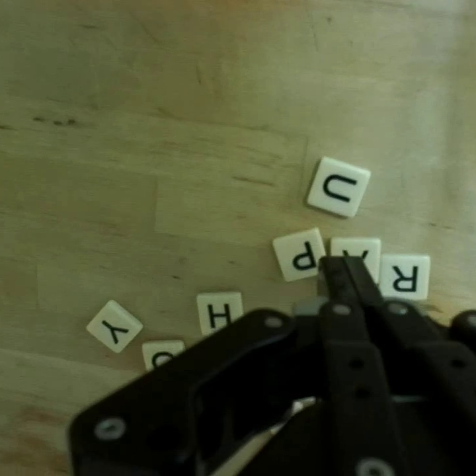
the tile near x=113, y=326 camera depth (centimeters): 21.1
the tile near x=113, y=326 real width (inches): 0.7
